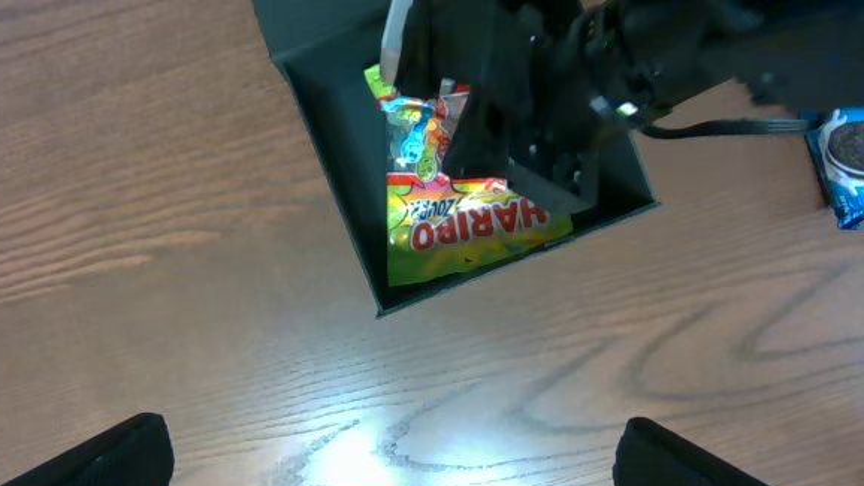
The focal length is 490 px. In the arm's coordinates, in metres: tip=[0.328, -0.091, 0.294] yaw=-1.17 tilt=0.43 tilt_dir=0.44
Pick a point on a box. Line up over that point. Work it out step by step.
Box: pixel (320, 32)
Spot straight below the gripper: (393, 305)
Gap right in the image ≈ -0.049 m
Gap up in the image ≈ 0.179 m
Image right, in the arm's axes = (cos(yaw), sin(yaw)) = (cos(-1.17), sin(-1.17)) = (0.390, -0.921)
Image up, in the arm's axes = (-sin(yaw), cos(yaw)) = (0.921, 0.390)
Move = gap right · image right + gap up · image up = -0.049 · (0.390, -0.921) + 0.179 · (0.921, 0.390) = (0.146, 0.115) m
New position = tip + move = (0.328, -0.091) + (0.146, 0.115) = (0.474, 0.024) m
Distance to move = √(0.146² + 0.115²) = 0.186 m
Already lined up (within 0.02 m)? 0.186 ≥ 0.02, so no
